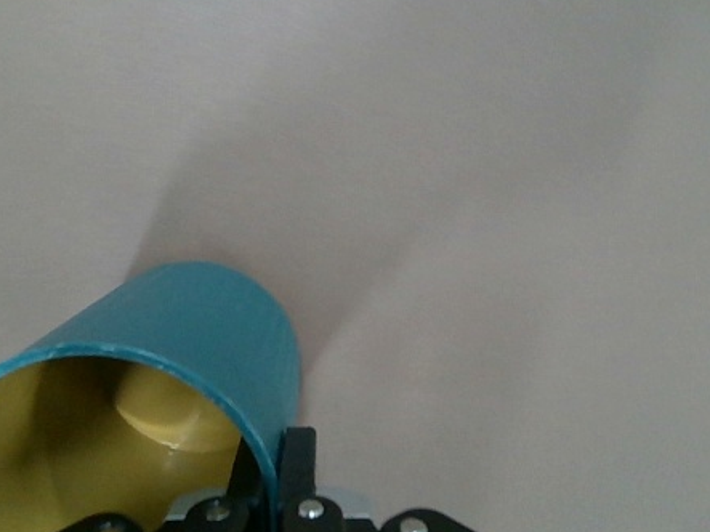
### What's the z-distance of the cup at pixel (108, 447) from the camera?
The cup at pixel (108, 447) sits about 19.3 cm away.

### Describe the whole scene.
A cup-like container with a blue outside and a yellow inside is at the lower left, with its open end facing the camera. Black gripper parts with metal screws are at its rim along the bottom edge. The rest of the view is a plain pale grey surface with soft shadows across it.

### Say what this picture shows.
A black gripper holds the rim of a cup that is blue outside and yellow inside, above a plain pale grey surface.

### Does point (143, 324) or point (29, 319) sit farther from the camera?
Point (29, 319), by depth.

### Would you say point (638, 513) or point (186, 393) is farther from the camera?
It would be point (638, 513).

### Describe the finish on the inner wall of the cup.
It is smooth and glossy, with light reflecting off it.

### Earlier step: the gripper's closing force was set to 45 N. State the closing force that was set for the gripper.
The closing force was set to 45 N.

